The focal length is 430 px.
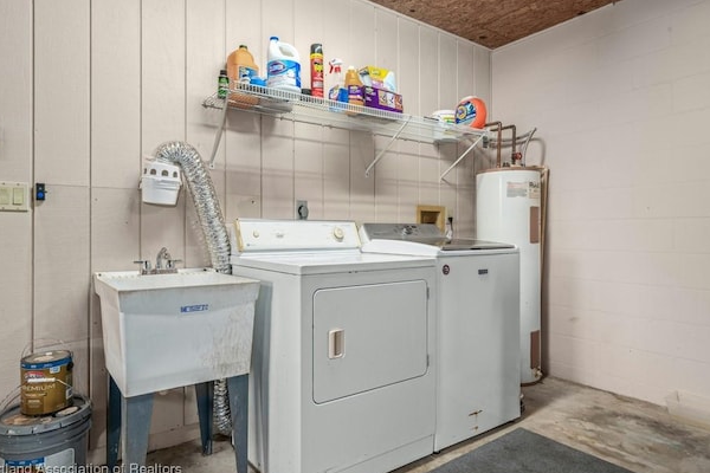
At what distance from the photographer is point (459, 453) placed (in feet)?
6.58

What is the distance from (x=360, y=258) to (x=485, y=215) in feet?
3.98

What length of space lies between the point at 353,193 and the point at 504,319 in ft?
3.78

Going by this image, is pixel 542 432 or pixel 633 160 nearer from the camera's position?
pixel 542 432

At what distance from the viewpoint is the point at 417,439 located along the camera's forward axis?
192 centimetres

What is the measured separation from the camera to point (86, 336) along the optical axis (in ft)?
6.02

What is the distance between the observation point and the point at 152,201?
6.04ft

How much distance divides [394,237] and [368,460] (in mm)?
1239

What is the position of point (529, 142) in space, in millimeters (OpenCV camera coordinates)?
(1325, -715, 3267)

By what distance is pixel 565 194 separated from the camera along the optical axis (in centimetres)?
306

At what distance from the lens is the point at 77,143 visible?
1.81 meters

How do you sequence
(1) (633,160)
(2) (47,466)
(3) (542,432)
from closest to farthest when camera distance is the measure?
(2) (47,466) < (3) (542,432) < (1) (633,160)

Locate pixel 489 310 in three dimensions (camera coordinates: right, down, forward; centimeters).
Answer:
(68, 37, 219)

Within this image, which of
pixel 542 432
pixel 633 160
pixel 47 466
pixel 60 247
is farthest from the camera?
pixel 633 160

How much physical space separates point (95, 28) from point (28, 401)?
154 centimetres

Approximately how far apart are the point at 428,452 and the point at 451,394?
28 cm

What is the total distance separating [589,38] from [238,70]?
7.81 feet

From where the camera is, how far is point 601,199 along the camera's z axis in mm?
2853

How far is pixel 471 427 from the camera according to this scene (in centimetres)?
213

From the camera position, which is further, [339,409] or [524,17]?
[524,17]

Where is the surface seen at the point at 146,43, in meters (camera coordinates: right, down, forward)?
(-0.98, -0.90, 1.96)

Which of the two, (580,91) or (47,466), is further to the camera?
(580,91)

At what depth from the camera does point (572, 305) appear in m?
3.02
